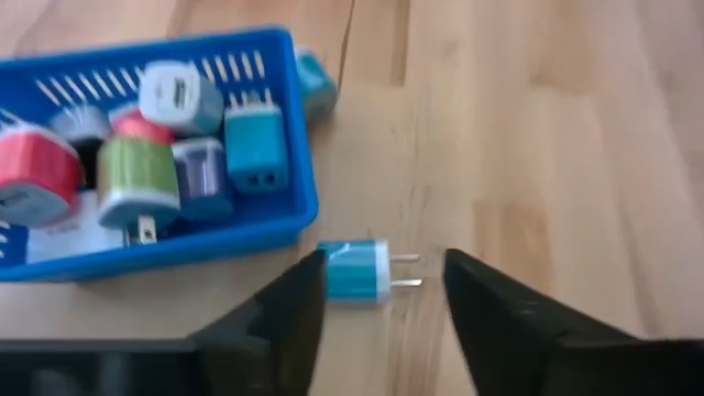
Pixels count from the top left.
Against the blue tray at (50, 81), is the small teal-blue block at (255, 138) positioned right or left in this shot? right
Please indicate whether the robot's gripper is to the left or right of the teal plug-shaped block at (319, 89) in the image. right
